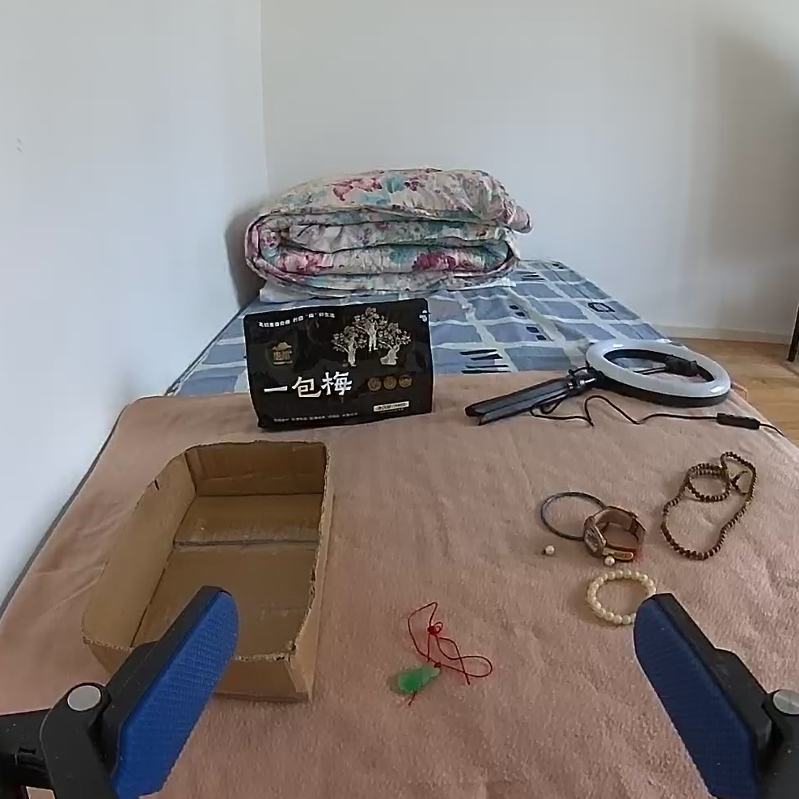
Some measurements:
If the gripper is at the image centre, which way, left or right, must it move in the image to get away from the brown-strap watch?
A: right
B: left
-> B: left
If I push the brown-strap watch from its right side, will it move toward the centre or away from the centre of the photo?
A: away from the centre
B: toward the centre
-> B: toward the centre
If this photo were rotated 180 degrees, which side would the cardboard box at (238, 518) be on, left or right?
A: left
B: right
-> B: right
